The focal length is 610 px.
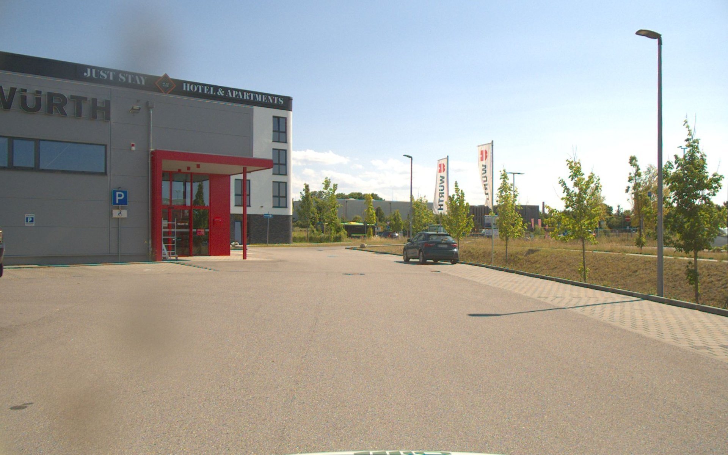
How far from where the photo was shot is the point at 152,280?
17.1 metres

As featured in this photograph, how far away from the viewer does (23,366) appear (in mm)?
6730

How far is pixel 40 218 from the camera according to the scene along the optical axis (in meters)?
22.9

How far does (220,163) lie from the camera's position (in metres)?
26.6

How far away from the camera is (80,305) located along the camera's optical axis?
12000 mm

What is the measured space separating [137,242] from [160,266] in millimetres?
2743

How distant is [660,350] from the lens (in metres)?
7.76

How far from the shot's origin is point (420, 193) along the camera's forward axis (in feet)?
155

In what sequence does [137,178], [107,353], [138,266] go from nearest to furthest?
1. [107,353]
2. [138,266]
3. [137,178]

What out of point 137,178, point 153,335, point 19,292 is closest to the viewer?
point 153,335

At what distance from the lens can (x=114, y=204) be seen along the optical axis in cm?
2443

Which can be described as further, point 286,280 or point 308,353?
point 286,280

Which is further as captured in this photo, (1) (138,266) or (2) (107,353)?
(1) (138,266)

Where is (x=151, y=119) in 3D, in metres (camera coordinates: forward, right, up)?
(25.30, -9.05, 4.10)

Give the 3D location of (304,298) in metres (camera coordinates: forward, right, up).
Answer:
(13.38, -1.43, -1.55)

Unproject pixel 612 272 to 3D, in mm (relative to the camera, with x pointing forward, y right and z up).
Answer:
(28719, 11376, -2192)

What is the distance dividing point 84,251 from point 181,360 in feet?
62.7

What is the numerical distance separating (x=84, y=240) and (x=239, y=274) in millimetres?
8009

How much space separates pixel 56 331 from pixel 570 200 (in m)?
21.9

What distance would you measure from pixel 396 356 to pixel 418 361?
17.7 inches

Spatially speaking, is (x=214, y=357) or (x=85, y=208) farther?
(x=85, y=208)

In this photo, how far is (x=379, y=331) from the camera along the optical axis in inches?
359

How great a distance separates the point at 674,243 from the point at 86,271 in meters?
19.2
